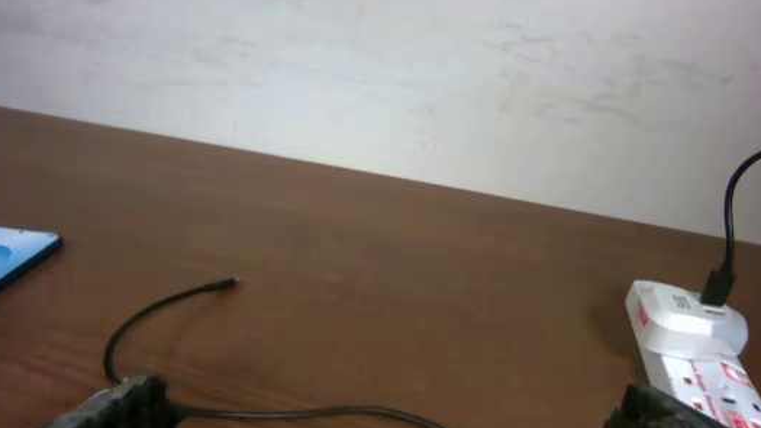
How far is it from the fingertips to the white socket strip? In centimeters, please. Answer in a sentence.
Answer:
Distance is 31cm.
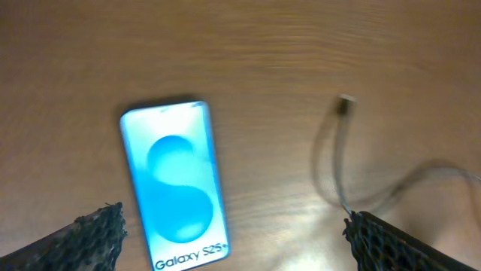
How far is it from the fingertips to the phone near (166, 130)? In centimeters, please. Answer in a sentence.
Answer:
Distance is 14cm.
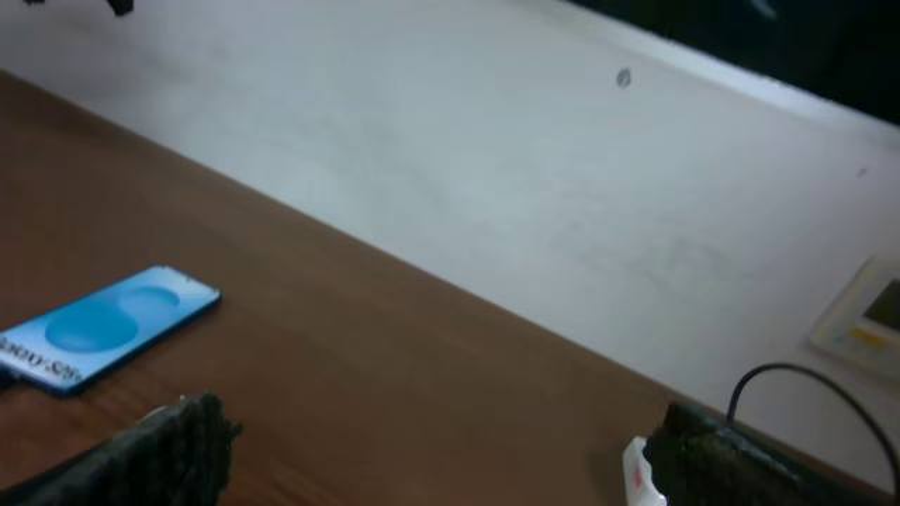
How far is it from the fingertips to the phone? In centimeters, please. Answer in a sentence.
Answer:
Distance is 35cm.
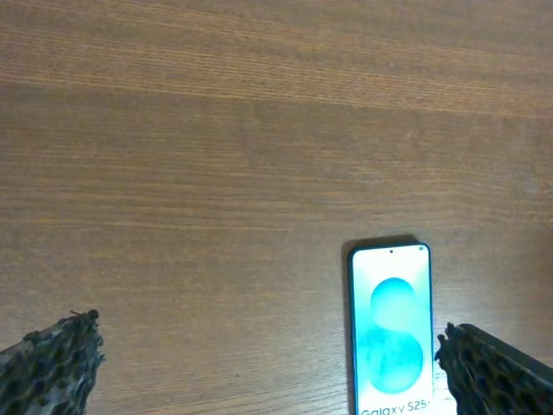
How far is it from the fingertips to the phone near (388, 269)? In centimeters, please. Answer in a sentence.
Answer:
Distance is 25cm.
